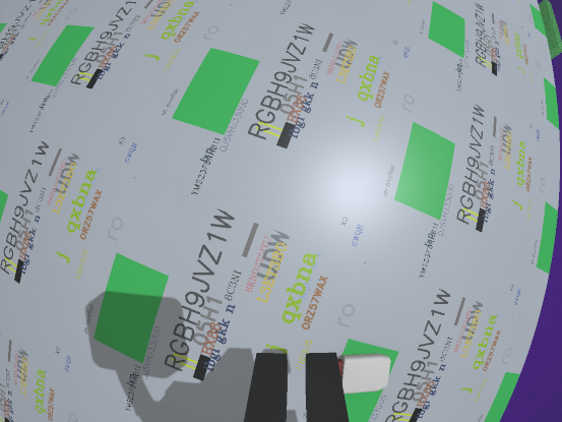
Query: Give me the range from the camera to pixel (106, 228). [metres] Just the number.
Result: 0.165
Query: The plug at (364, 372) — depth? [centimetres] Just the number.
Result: 15.5
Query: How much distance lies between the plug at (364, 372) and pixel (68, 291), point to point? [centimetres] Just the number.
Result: 19.3
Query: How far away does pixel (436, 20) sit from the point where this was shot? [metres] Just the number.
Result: 0.208
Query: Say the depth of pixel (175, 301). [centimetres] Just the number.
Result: 16.3
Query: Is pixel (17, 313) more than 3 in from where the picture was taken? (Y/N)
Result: Y.
